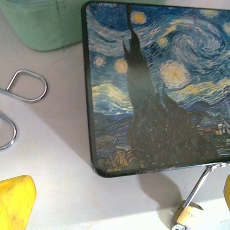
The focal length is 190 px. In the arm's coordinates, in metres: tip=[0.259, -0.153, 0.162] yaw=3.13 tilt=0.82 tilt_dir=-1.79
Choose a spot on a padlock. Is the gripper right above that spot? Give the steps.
Padlock: pixel (187, 214)
Going straight down, the gripper lands at: (105, 181)
Offset right in the image ≈ 0.092 m
Offset up in the image ≈ -0.037 m
Image right, in the arm's axes = (cos(yaw), sin(yaw)) = (cos(3.13), sin(3.13)) = (-1.000, 0.012)
Image up, in the arm's axes = (-sin(yaw), cos(yaw)) = (-0.012, -1.000)
Move = offset right × image right + offset up × image up = 0.092 × (-1.000, 0.012) + (-0.037) × (-0.012, -1.000) = (-0.092, 0.038) m
Target = tip + move = (0.259, -0.153) + (-0.092, 0.038) = (0.167, -0.115) m
Length of the move = √((-0.092)² + 0.038²) = 0.100 m
Lined up (within 0.02 m)? 0.100 ≥ 0.02, so no
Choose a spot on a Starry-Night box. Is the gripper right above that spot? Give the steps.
Starry-Night box: pixel (174, 86)
Going straight down, the gripper lands at: (105, 181)
Offset right in the image ≈ 0.057 m
Offset up in the image ≈ 0.089 m
Image right, in the arm's axes = (cos(yaw), sin(yaw)) = (cos(3.13), sin(3.13)) = (-1.000, 0.012)
Image up, in the arm's axes = (-sin(yaw), cos(yaw)) = (-0.012, -1.000)
Move = offset right × image right + offset up × image up = 0.057 × (-1.000, 0.012) + 0.089 × (-0.012, -1.000) = (-0.058, -0.088) m
Target = tip + move = (0.259, -0.153) + (-0.058, -0.088) = (0.201, -0.241) m
Length of the move = √((-0.058)² + (-0.088)²) = 0.105 m
Lined up (within 0.02 m)? 0.105 ≥ 0.02, so no
